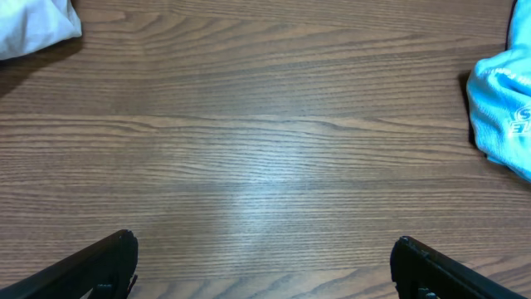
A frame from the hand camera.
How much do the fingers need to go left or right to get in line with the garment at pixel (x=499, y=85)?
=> 26.9 cm right
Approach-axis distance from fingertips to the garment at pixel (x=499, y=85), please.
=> 23.9 cm
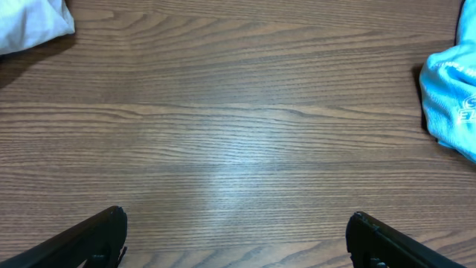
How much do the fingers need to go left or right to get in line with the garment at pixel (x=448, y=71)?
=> 27.0 cm right
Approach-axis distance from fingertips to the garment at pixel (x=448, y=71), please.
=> 24.1 cm
